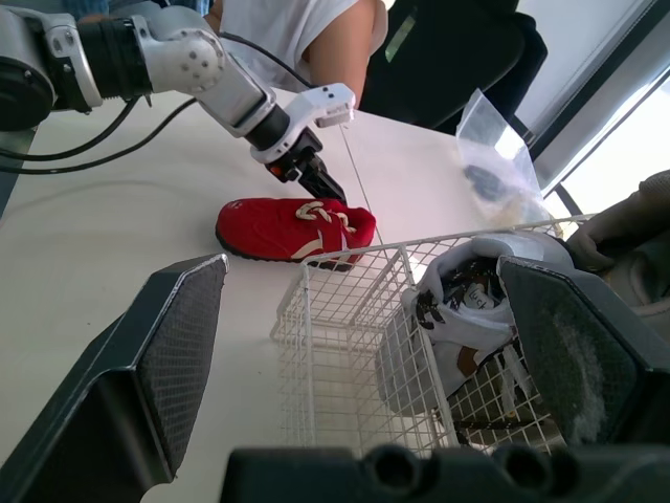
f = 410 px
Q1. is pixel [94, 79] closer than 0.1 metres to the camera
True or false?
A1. false

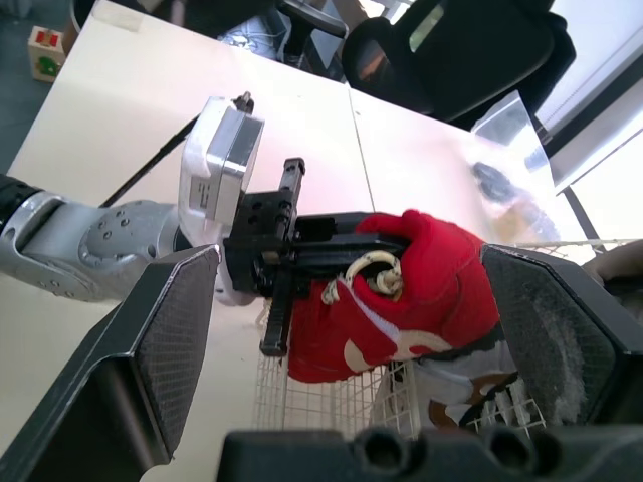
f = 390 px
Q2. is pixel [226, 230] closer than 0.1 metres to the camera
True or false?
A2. false

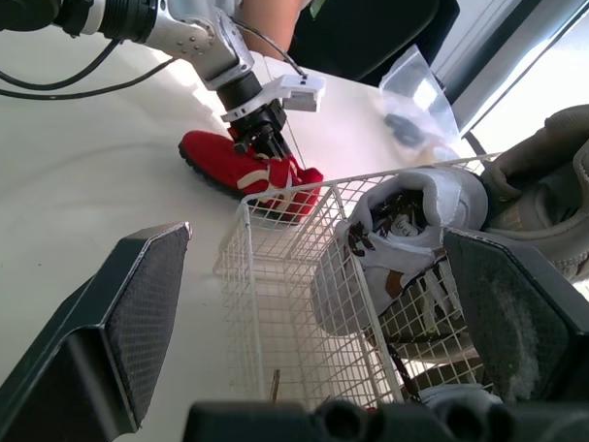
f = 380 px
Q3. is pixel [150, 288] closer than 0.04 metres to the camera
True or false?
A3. false

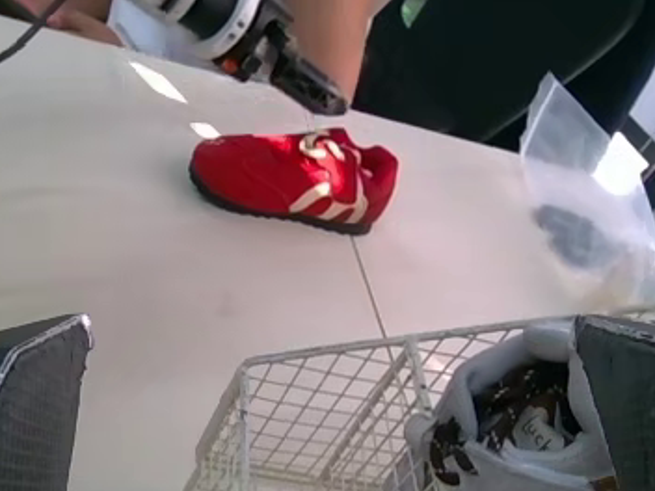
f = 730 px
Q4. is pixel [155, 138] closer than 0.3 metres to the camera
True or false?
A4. false

